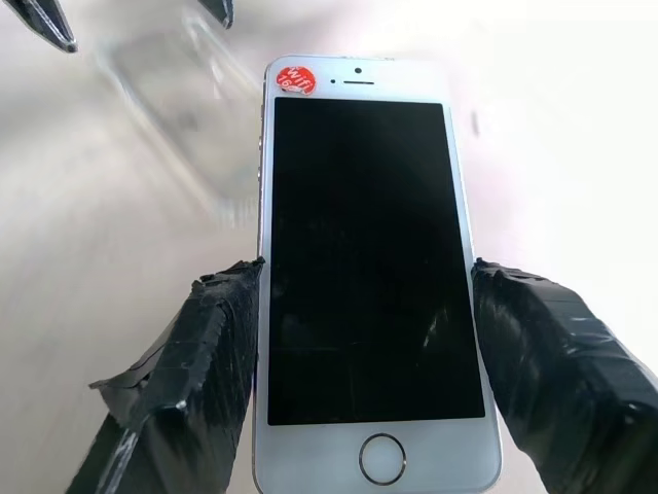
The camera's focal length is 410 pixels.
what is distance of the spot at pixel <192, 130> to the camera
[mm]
194 mm
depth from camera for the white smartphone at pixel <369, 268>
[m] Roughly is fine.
0.10 m
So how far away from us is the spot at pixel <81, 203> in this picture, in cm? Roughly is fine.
17 cm
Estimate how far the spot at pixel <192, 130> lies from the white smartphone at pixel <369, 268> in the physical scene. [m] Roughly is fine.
0.13 m
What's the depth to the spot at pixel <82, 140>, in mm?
185 mm
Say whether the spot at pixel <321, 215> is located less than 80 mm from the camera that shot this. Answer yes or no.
no
